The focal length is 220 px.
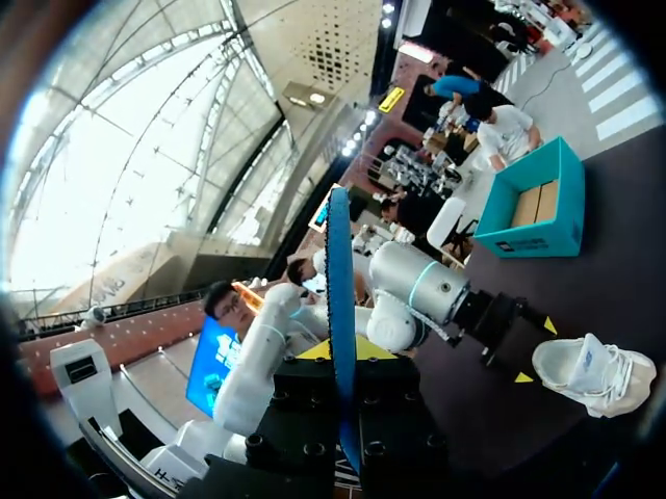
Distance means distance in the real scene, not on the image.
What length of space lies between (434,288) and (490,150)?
158.3cm

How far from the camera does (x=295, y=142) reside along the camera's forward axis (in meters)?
5.994

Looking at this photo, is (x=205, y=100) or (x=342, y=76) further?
(x=342, y=76)

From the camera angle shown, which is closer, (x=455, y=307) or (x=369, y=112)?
(x=455, y=307)

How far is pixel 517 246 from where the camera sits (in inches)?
19.54

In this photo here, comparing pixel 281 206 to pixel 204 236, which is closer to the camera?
pixel 204 236

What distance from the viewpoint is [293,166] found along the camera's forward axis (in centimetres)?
620.4

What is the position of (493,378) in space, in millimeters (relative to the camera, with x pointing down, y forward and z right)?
(314, 401, 372)

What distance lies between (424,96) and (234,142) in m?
5.333

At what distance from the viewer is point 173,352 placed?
2.150 m

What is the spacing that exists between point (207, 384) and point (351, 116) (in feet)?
23.693

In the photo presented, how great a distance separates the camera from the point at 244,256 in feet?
21.032

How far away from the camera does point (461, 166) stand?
12.769ft

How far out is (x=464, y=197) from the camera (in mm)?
3368

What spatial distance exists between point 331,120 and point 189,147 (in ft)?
13.655

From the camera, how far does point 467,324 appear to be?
0.303m

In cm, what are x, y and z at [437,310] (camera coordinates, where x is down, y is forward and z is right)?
(8.9, 33.0, 14.7)
